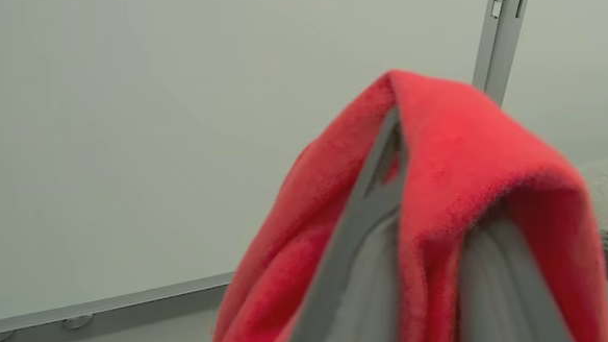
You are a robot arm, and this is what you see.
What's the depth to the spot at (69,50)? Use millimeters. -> Approx. 566 millimeters
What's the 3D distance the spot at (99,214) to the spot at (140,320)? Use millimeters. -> Approx. 212 millimeters
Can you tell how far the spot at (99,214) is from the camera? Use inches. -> Approx. 26.5 inches
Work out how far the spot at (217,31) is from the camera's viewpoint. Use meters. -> Approx. 0.602 meters
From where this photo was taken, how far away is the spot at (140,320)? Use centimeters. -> Approx. 81.4 centimeters
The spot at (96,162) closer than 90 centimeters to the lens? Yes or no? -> Yes
